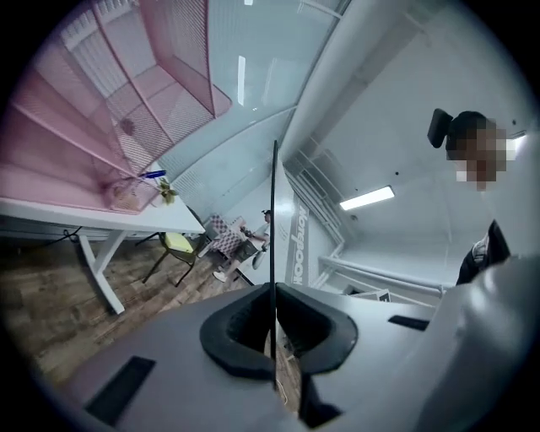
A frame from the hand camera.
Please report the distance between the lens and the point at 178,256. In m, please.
0.89 m
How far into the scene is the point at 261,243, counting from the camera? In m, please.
2.26 m
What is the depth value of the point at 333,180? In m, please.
2.97 m
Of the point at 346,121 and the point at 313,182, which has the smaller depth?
The point at 346,121
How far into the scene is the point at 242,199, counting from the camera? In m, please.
3.18 m
